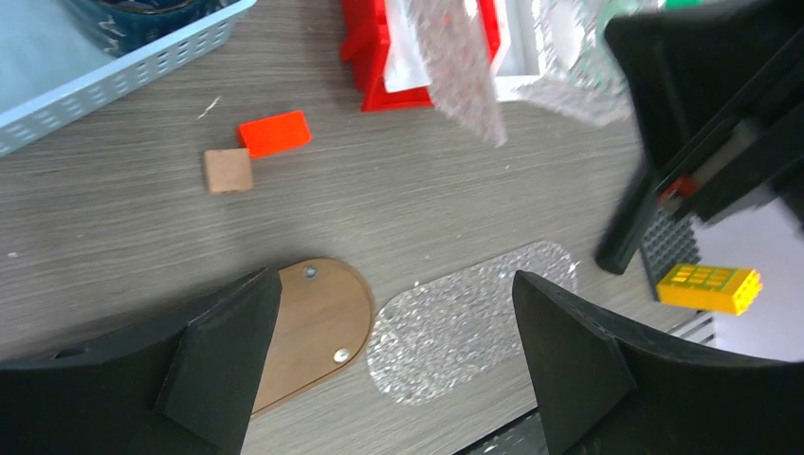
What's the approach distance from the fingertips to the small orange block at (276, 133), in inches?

7.1 in.

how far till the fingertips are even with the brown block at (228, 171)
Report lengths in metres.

0.141 m.

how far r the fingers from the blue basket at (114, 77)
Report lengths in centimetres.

21.6 cm.

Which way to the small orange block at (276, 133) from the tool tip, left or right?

Left.

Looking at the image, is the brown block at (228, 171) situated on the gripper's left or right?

Left.

